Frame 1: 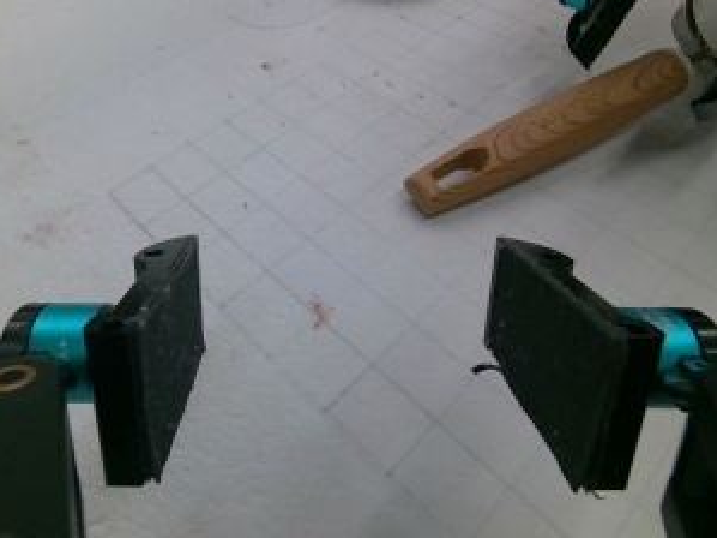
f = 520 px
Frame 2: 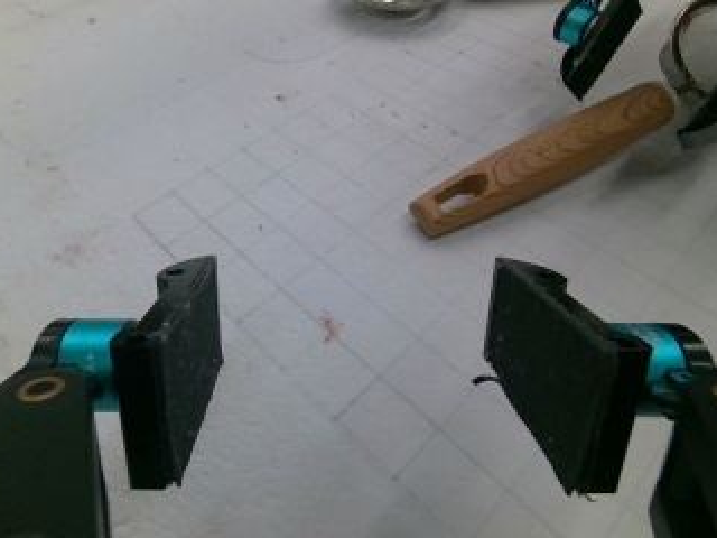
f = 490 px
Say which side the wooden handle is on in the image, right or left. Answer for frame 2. right
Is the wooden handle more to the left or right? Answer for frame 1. right
